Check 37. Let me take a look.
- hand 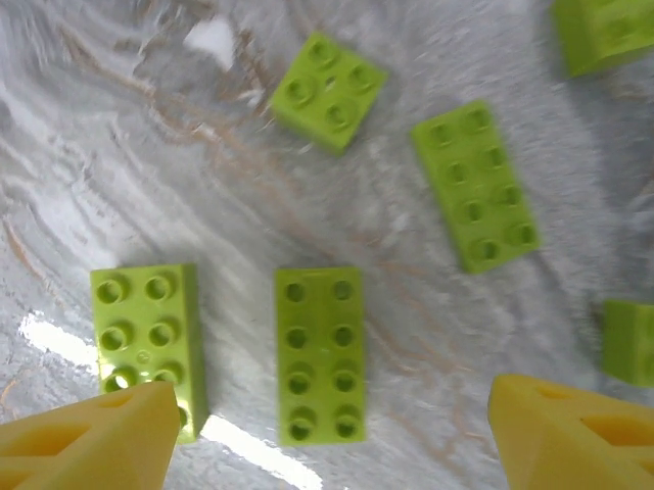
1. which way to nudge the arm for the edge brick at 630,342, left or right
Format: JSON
{"value": "right"}
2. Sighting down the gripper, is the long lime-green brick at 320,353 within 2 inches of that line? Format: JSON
{"value": true}
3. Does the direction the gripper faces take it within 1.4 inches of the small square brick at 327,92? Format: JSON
{"value": false}
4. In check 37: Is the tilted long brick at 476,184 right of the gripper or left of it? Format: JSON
{"value": "right"}
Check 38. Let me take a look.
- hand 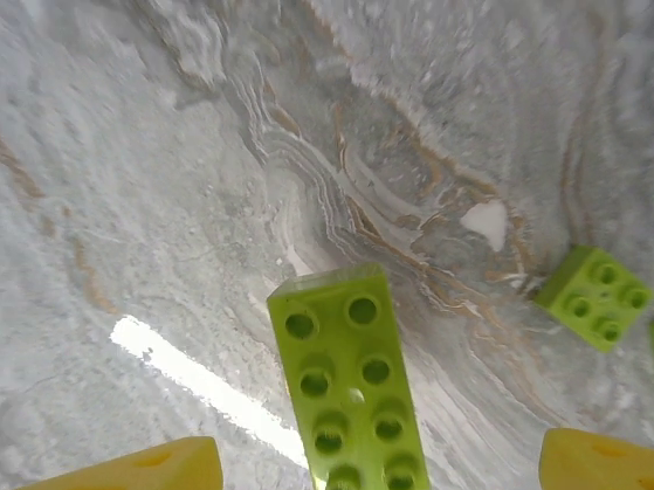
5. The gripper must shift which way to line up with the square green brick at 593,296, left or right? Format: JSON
{"value": "right"}
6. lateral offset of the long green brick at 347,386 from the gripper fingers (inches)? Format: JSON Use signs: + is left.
{"left_in": 0.3}
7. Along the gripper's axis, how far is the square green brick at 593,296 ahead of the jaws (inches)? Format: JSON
{"value_in": 3.6}
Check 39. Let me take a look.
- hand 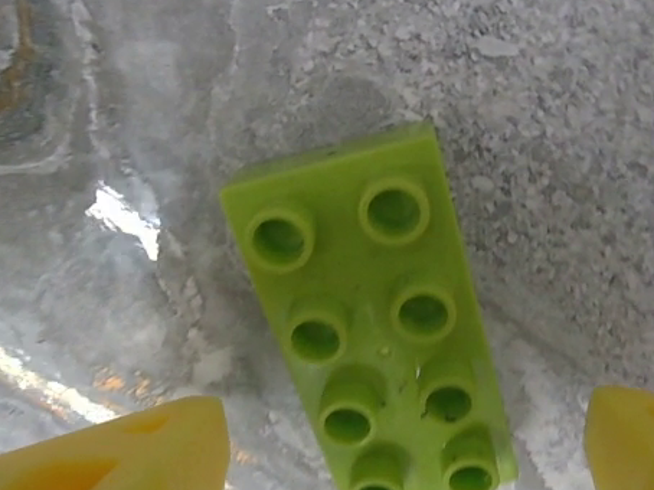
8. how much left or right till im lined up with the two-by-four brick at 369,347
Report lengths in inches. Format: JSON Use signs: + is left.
{"left_in": 0.2}
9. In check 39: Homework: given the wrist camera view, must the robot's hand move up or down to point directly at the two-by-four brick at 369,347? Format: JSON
{"value": "up"}
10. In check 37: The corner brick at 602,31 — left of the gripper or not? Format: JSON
{"value": false}
